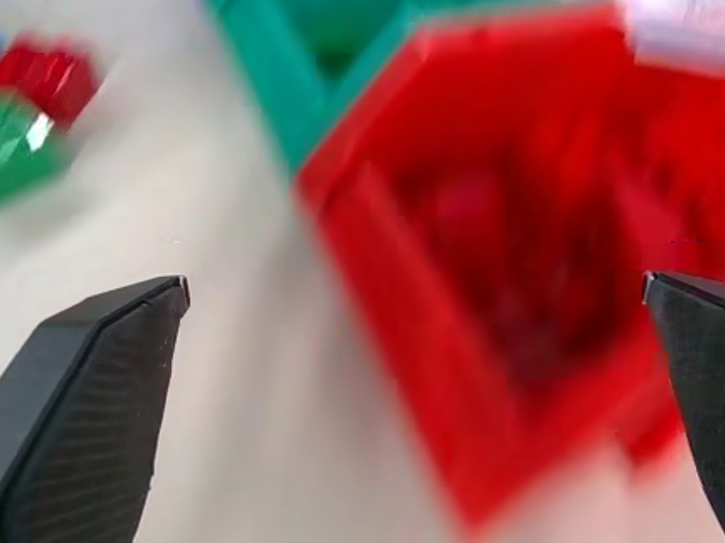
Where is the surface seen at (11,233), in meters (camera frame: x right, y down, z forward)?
(-0.124, -0.014, 0.239)

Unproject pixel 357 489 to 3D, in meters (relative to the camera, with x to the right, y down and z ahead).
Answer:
(-0.001, 0.059, 0.184)

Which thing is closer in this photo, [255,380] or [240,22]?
[255,380]

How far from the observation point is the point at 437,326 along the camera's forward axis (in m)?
0.168

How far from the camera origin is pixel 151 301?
0.089m

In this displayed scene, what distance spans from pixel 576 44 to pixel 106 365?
17.4 centimetres

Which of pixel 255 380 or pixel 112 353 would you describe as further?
pixel 255 380

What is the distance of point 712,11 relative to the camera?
0.702ft

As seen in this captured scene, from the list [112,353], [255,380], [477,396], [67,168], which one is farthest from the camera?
[67,168]

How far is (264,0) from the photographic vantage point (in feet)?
0.826

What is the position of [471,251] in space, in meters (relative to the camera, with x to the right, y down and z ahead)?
(0.034, -0.006, 0.207)

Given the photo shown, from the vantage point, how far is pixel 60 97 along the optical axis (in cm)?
25.5

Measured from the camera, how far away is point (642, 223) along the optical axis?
0.645ft

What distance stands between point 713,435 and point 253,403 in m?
0.141

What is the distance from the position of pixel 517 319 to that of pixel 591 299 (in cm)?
2.3

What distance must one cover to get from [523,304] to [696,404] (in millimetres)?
117

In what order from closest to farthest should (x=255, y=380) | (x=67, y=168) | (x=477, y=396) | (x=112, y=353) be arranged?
1. (x=112, y=353)
2. (x=477, y=396)
3. (x=255, y=380)
4. (x=67, y=168)

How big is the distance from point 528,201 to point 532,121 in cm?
2.6

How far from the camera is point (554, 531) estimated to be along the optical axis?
176mm

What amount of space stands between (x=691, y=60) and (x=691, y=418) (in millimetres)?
174

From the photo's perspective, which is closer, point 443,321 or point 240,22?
point 443,321

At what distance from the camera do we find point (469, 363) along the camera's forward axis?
158mm

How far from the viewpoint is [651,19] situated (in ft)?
0.676
